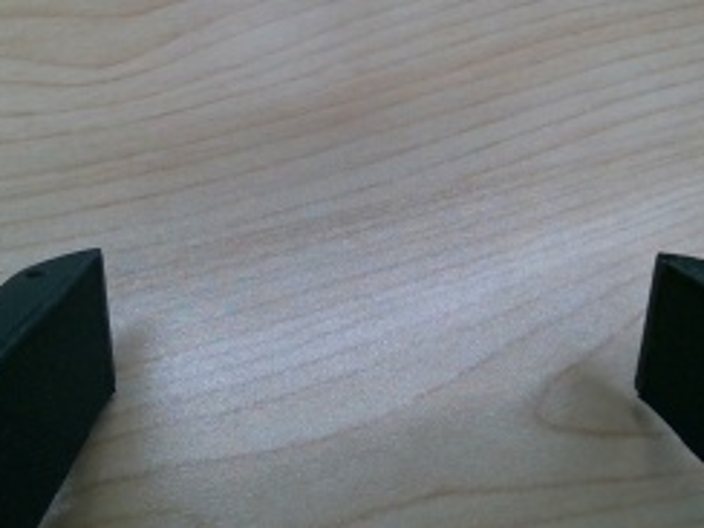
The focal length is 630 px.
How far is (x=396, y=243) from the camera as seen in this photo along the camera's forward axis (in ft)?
0.376

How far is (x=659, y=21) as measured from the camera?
146 mm

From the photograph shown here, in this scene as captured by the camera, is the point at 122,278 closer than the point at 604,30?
Yes

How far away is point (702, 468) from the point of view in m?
0.100

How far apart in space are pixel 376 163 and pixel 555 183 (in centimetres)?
3.5

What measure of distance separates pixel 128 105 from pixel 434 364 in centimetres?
7.9

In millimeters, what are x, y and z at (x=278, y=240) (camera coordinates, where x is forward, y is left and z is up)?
(113, 14, 4)

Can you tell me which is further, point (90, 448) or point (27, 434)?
point (90, 448)

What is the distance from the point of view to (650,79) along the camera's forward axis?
13.7cm

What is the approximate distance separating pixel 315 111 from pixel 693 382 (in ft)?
0.269

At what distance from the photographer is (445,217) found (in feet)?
0.387

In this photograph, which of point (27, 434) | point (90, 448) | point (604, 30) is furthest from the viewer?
point (604, 30)

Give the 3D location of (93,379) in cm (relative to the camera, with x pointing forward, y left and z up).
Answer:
(8.1, 3.4, -1.5)

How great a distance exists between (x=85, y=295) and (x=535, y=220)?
0.264 feet

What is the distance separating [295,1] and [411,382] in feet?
0.298

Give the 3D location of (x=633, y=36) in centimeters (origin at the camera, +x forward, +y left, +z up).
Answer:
(14.3, -6.3, 5.2)

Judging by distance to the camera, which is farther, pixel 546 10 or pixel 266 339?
pixel 546 10

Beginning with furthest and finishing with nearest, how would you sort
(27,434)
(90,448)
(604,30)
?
(604,30)
(90,448)
(27,434)

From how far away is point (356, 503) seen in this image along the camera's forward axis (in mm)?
94

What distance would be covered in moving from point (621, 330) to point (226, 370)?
0.067 meters

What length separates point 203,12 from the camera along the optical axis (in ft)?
0.450

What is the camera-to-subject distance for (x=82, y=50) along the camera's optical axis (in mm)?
130

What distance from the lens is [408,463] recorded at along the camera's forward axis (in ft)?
0.320
